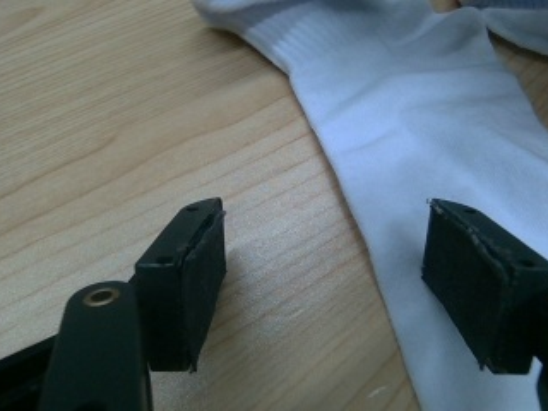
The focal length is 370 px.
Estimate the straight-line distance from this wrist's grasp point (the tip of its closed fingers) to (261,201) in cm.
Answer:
2.1

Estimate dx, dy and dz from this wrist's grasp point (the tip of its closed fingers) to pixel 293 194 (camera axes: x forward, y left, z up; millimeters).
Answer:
(7, 8, 11)

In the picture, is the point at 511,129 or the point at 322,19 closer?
the point at 511,129

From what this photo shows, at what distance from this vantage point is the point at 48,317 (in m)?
0.103

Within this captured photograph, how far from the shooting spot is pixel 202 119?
0.452 ft

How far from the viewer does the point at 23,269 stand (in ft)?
0.361

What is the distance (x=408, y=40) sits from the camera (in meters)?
0.150

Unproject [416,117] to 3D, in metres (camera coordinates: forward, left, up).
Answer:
(0.131, -0.051, 0.032)

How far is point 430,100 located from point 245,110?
6.9 cm

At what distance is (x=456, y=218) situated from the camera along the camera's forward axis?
8.0cm

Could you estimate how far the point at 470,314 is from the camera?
0.074 meters

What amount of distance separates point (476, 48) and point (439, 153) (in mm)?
60

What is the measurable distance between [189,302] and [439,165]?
93 mm

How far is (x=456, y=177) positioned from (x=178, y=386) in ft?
0.334

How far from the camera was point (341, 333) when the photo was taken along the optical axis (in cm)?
9.8

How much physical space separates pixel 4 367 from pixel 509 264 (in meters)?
0.084

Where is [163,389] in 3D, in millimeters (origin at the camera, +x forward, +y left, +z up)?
(93, 27, -46)

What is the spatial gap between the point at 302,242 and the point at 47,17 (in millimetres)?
159

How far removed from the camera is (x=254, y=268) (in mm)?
108

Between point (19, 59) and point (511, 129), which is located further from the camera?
point (19, 59)

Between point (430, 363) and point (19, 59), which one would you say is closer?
point (430, 363)

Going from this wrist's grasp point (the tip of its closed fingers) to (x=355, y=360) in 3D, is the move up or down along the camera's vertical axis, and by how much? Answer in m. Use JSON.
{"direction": "down", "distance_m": 0.032}

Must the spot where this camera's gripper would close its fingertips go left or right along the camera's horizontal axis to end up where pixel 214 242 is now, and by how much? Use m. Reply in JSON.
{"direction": "left", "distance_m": 0.027}

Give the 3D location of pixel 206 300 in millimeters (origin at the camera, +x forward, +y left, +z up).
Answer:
(77, 14, -19)

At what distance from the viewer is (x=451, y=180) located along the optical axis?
0.380 feet

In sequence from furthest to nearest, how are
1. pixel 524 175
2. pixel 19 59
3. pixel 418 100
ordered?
pixel 19 59 > pixel 418 100 > pixel 524 175

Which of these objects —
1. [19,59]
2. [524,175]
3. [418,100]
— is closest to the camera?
[524,175]
